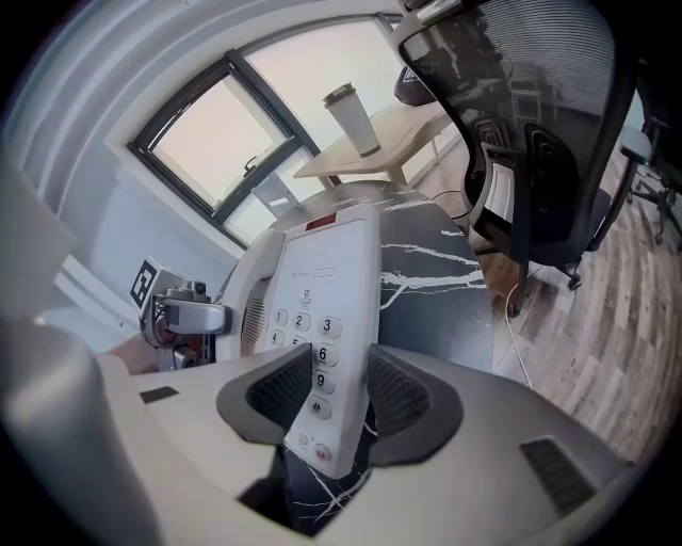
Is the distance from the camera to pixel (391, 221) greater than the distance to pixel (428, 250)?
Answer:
Yes.
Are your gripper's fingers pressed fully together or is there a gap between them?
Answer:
There's a gap between them
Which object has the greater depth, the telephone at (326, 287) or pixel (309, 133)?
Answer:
Pixel (309, 133).
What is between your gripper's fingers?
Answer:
A white object with numbered buttons, which looks like a telephone, is between the fingers.
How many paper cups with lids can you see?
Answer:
Just one
